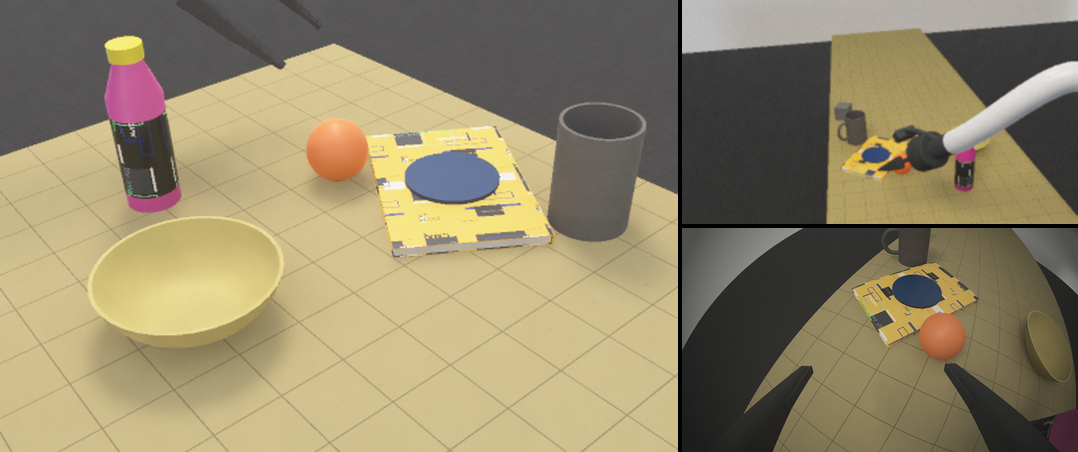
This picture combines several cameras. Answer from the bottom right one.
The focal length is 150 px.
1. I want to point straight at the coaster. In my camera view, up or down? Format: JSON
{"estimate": "up"}
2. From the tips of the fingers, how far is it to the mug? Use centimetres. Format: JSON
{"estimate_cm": 27.4}
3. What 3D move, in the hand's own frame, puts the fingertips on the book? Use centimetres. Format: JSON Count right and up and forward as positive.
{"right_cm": 4.0, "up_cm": 0.2, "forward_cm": 13.8}
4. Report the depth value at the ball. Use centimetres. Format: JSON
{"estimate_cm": 15.2}
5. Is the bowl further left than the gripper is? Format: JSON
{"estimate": false}
